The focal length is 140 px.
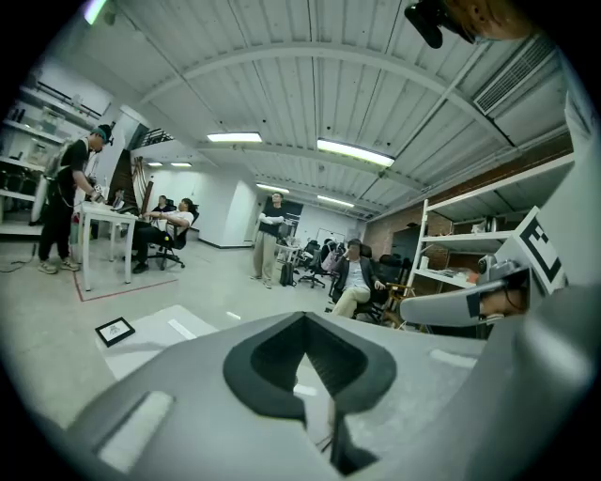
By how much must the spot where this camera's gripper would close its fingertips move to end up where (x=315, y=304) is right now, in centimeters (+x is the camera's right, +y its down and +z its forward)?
(21.8, 98.5, 215.5)

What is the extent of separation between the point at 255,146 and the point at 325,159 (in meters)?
1.585

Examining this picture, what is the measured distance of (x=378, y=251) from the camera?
13.000ft

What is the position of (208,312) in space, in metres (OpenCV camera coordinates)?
(-0.994, 0.731, 1.248)

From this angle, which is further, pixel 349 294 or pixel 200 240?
pixel 200 240

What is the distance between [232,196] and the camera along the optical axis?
409.1 cm

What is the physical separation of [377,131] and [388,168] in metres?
0.986

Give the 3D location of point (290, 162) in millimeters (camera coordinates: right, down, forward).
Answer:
(-306, -2100, 3375)

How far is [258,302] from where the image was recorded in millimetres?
1815

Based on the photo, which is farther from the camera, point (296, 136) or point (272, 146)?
point (272, 146)

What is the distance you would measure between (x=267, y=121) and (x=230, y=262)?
3.086 metres

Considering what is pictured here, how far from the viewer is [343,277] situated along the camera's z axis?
1811 mm

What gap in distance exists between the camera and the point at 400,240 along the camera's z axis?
2419 mm

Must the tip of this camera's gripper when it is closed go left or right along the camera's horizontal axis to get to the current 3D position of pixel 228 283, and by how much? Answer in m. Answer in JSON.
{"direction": "left", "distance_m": 1.202}

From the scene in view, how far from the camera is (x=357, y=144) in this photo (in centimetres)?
208.6

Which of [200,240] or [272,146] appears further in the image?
[200,240]

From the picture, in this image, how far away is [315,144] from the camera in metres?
2.426

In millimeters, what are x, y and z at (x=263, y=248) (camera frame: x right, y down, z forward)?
(-724, 101, 2575)

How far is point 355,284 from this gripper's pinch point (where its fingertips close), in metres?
1.758

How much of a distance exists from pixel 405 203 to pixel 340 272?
2.673 metres

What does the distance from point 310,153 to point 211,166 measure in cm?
366.4

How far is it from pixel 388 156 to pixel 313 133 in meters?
1.337

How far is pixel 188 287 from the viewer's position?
60.40 inches

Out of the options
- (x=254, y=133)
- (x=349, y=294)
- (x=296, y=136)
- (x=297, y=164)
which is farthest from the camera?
(x=297, y=164)

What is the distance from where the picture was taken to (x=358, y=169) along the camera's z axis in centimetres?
254.9

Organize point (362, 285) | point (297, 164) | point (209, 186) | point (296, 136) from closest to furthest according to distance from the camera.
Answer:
point (362, 285)
point (296, 136)
point (297, 164)
point (209, 186)

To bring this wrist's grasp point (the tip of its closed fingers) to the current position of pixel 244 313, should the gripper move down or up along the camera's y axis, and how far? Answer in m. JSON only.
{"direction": "down", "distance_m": 0.760}
